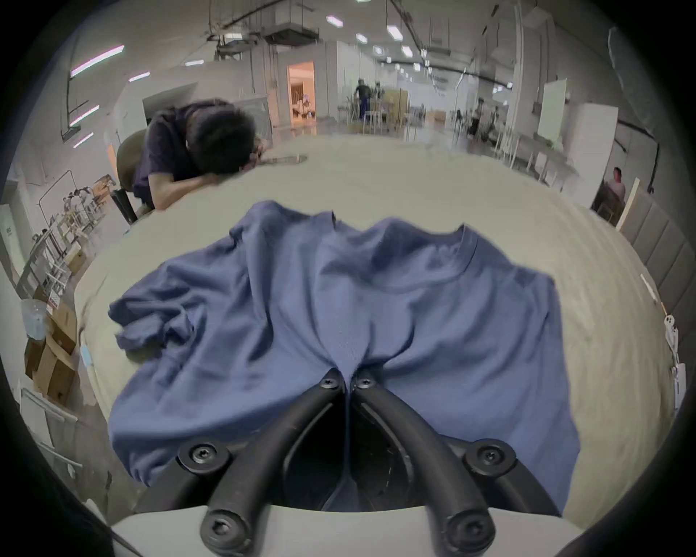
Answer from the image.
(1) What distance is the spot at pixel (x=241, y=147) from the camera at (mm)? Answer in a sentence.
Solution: From where the picture was taken, the spot at pixel (x=241, y=147) is about 429 mm away.
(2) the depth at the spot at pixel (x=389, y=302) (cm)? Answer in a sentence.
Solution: From the lens, the spot at pixel (x=389, y=302) is about 16.8 cm away.
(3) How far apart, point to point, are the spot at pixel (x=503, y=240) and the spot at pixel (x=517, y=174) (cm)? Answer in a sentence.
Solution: The real-world distance between the spot at pixel (x=503, y=240) and the spot at pixel (x=517, y=174) is approximately 67.8 cm.
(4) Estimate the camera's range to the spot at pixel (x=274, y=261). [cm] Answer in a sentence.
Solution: The distance between the lens and the spot at pixel (x=274, y=261) is 19.2 cm.
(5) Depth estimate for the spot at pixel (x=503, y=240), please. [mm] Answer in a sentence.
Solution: The depth of the spot at pixel (x=503, y=240) is 238 mm.
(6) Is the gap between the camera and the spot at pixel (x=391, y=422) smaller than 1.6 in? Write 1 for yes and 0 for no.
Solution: 0
